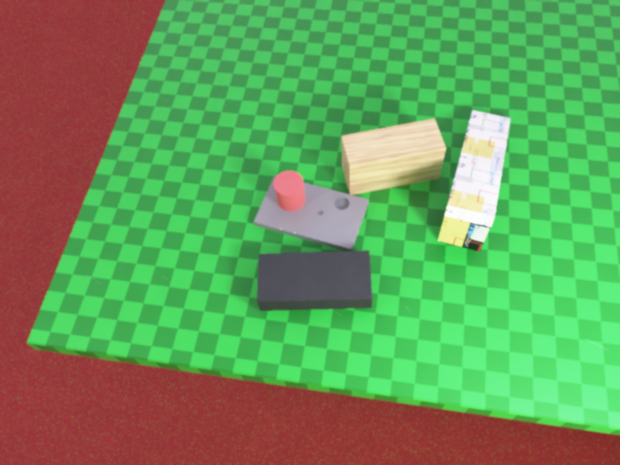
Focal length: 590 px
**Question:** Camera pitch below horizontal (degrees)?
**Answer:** 60

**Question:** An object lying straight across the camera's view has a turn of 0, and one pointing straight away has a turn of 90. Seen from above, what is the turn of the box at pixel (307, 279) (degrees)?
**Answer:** 0

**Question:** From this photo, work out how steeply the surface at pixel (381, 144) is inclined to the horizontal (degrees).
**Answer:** 0

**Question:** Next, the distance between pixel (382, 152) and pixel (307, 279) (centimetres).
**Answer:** 19.7

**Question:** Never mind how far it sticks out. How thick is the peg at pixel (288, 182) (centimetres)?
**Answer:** 4.0

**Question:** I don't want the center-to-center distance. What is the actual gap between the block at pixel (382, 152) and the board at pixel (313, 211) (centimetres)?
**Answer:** 0.5

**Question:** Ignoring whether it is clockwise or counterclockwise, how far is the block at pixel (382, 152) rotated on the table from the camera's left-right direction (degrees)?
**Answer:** 11

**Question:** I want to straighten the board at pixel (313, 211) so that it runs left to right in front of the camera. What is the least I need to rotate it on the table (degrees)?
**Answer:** 19

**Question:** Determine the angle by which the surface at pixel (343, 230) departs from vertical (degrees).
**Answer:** 90

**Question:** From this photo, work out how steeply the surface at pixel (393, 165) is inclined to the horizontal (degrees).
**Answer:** 90

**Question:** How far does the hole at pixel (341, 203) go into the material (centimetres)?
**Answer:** 0.6

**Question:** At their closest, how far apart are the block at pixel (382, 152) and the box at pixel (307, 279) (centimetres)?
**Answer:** 10.5

